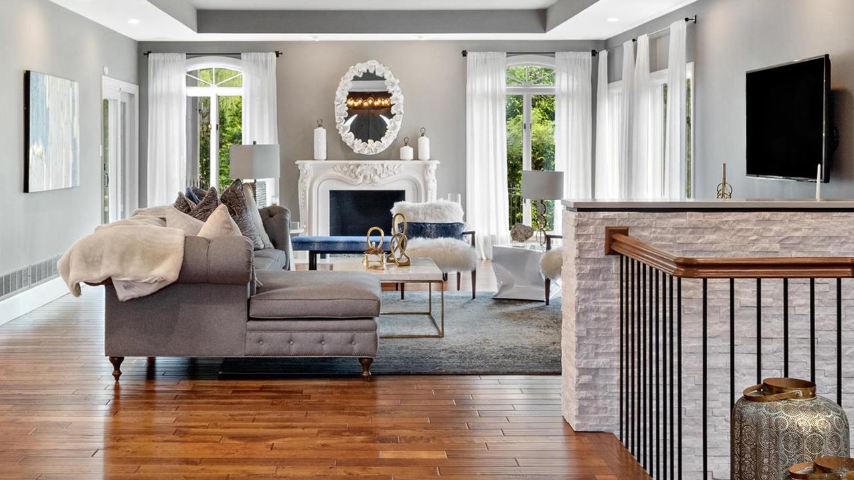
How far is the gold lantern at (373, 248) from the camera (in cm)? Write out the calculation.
Opposite edges: (376, 226), (373, 270)
Actual size ≈ 33.8 cm
Apparent size = √((376 − 373)² + (270 − 226)²) = 44 px
Focal length ≈ 1070 px
Depth = focal length × actual size / apparent size = 1070 × 33.8 / 44 = 822.0 cm
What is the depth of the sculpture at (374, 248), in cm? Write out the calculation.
Opposite edges: (378, 226), (373, 269)
Actual size ≈ 33.5 cm
Apparent size = √((378 − 373)² + (269 − 226)²) = 43 px
Depth = focal length × actual size / apparent size = 1070 × 33.5 / 43 = 833.6 cm
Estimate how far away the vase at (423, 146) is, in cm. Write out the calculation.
Opposite edges: (422, 128), (423, 160)
Actual size ≈ 38.7 cm
Apparent size = √((423 − 422)² + (160 − 128)²) = 32 px
Depth = focal length × actual size / apparent size = 1070 × 38.7 / 32 = 1294.0 cm
